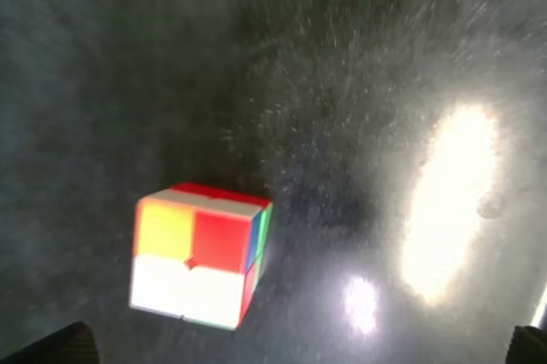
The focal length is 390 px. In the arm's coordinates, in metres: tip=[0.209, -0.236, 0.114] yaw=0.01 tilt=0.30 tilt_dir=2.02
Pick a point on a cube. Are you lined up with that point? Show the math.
Cube: at (203, 224)
Spot straight below the gripper: (311, 225)
Offset right in the picture ≈ -0.043 m
Offset up in the picture ≈ 0.010 m
Picture right, in the arm's axes = (cos(yaw), sin(yaw)) = (cos(0.01), sin(0.01)) = (1.000, 0.010)
Picture up, in the arm's axes = (-sin(yaw), cos(yaw)) = (-0.010, 1.000)
Move = offset right × picture right + offset up × picture up = -0.043 × (1.000, 0.010) + 0.010 × (-0.010, 1.000) = (-0.043, 0.010) m
Target = tip + move = (0.209, -0.236) + (-0.043, 0.010) = (0.166, -0.226) m
Distance to move = √((-0.043)² + 0.010²) = 0.044 m
Lined up (within 0.02 m)? 0.044 ≥ 0.02, so no
